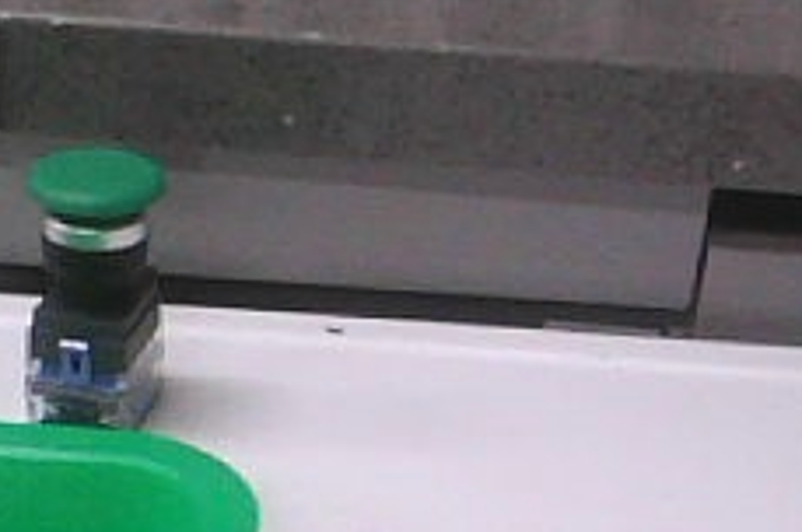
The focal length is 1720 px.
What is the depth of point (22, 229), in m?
0.565
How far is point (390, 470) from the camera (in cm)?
48.4
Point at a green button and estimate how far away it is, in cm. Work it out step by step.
Pixel: (75, 183)
Edge pixels: (29, 183), (166, 183)
Apparent span = 166 - 29 = 137 px
True span: about 3.6 cm
Distance from the camera = focal length * true span / apparent span = 1720 * 3.6 / 137 = 45.2 cm
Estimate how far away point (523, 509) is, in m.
0.470
